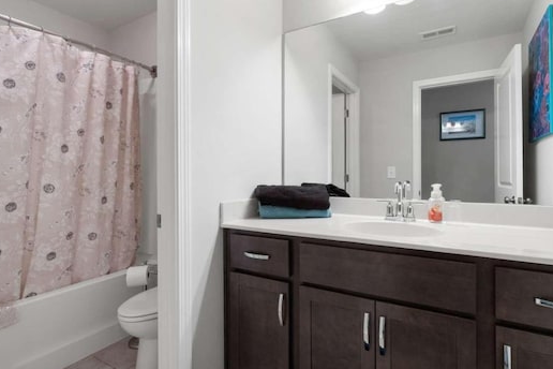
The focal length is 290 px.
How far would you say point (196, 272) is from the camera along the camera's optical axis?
130cm

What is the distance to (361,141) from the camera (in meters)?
1.73

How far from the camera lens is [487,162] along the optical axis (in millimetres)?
1333

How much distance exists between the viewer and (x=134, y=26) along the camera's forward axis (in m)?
2.63

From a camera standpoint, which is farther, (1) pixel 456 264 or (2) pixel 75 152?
(2) pixel 75 152

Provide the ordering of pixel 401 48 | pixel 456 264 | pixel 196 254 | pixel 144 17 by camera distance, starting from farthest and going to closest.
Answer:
1. pixel 144 17
2. pixel 401 48
3. pixel 196 254
4. pixel 456 264

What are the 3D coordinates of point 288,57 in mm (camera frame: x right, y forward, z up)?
(89, 1859, 839)

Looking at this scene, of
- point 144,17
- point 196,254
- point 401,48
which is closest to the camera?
point 196,254

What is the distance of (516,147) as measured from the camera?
1.27 metres

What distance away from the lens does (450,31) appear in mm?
1391

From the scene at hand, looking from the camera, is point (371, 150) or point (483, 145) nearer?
point (483, 145)

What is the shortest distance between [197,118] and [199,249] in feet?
1.90

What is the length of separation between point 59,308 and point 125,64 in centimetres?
175

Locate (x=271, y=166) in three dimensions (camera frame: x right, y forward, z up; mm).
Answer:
(-22, 1782, 111)

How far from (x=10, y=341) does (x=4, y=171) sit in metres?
0.92

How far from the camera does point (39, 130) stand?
1.88 m

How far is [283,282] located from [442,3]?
1587 millimetres

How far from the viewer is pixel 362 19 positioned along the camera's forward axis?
5.25ft

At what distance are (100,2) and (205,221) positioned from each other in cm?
218

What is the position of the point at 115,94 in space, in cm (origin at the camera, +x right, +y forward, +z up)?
(-121, 226, 68)

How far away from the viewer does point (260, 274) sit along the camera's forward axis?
1.30m

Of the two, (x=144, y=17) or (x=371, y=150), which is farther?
(x=144, y=17)

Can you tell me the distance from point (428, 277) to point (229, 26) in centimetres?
145
